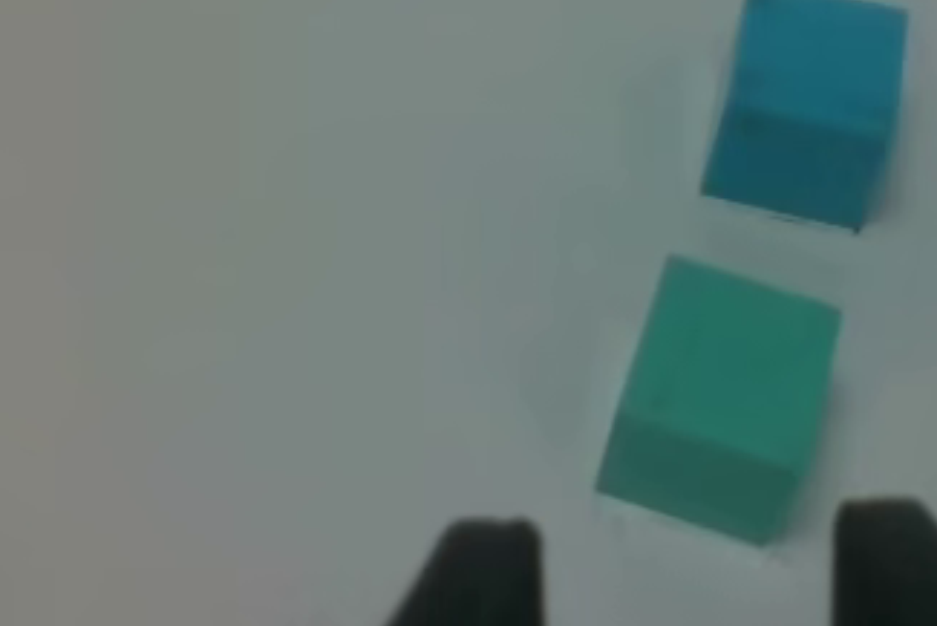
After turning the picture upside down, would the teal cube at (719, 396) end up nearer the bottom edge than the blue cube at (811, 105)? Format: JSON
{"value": "no"}
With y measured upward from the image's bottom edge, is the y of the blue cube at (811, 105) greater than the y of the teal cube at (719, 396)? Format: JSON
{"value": "yes"}
